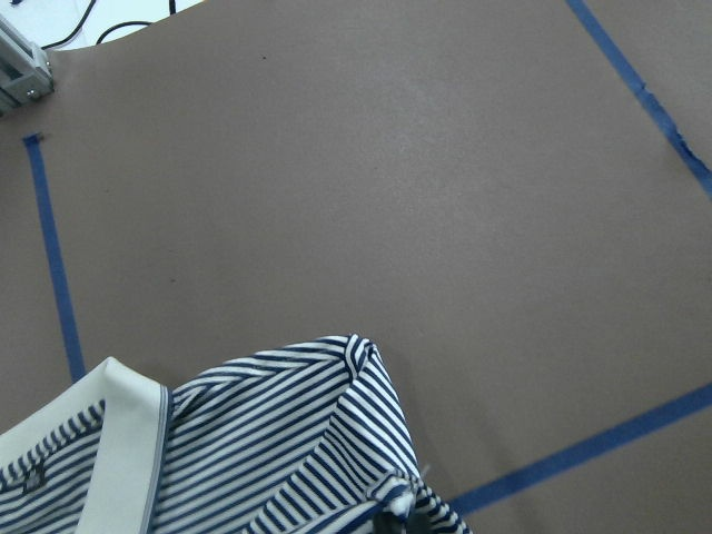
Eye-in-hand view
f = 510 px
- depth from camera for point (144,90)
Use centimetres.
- Depth: 38.9 cm.
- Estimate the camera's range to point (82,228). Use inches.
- Roughly 14.1 in.
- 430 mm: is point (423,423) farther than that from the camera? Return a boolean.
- false
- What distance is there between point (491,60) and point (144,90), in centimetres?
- roughly 25.6 cm
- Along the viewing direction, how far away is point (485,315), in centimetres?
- Roughly 29.9 cm.
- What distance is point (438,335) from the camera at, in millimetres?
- About 300 mm.
